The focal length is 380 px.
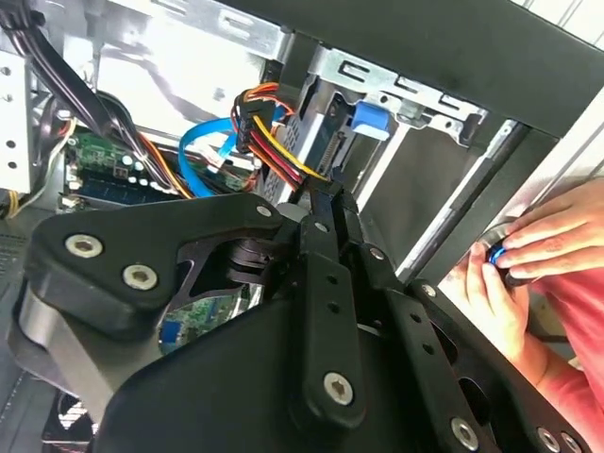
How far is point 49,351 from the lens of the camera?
7.4 cm

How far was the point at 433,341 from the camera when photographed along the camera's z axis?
0.294ft

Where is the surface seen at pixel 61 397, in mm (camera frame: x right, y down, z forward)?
(-231, 168, 357)

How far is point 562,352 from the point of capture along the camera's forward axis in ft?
2.574

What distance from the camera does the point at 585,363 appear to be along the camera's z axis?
616 millimetres

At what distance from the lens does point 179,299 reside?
97mm

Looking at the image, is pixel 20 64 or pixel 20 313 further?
pixel 20 64

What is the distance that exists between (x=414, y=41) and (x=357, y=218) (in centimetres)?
6.9

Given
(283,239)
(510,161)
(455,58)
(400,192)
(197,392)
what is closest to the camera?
(197,392)

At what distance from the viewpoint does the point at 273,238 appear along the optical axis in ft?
0.387

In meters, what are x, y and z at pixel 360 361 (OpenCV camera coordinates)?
(0.012, 0.027, 0.073)

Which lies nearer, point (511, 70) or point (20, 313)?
point (20, 313)

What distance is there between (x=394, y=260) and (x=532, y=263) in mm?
239

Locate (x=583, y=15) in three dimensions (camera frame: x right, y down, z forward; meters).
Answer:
(0.237, -0.175, 0.311)

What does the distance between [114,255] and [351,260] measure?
0.080m

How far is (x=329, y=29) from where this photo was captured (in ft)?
0.428

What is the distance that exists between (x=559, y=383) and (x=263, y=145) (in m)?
0.752

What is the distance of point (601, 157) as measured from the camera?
0.408 m

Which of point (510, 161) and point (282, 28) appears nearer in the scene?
point (282, 28)

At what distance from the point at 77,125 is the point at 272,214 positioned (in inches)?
10.43

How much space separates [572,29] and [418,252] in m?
0.267

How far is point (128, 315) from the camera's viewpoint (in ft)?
0.218

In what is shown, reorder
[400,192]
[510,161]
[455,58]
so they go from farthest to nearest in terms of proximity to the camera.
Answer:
[400,192]
[510,161]
[455,58]
